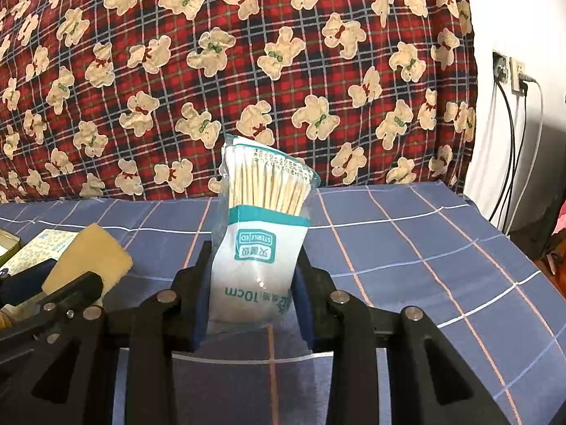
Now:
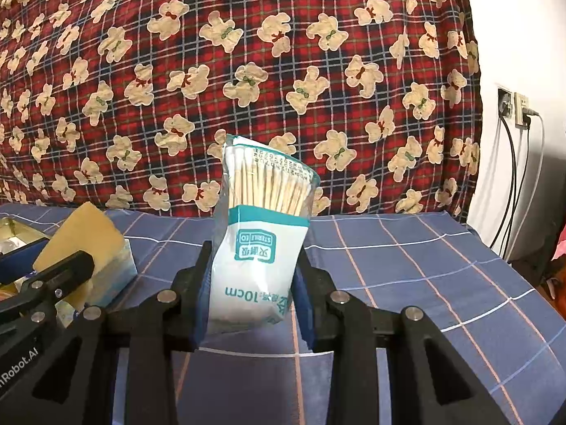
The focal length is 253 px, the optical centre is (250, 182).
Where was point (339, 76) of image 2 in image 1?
[316, 36]
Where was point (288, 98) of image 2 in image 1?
[259, 63]
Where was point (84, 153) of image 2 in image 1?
[53, 143]
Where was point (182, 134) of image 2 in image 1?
[147, 112]
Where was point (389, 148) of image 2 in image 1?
[376, 113]
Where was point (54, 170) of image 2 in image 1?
[27, 165]
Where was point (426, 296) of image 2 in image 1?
[424, 281]
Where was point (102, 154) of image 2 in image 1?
[70, 142]
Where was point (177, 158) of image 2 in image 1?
[145, 138]
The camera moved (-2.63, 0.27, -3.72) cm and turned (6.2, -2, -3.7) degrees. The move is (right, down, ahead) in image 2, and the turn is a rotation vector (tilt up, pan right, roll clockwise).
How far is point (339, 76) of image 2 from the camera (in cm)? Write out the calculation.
Same point in image 1: (316, 36)
Lens distortion: too large to triangulate
Depth ~ 38.4 cm
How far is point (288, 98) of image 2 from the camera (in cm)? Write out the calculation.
Same point in image 1: (259, 63)
Lens distortion: too large to triangulate
Depth ~ 40.5 cm
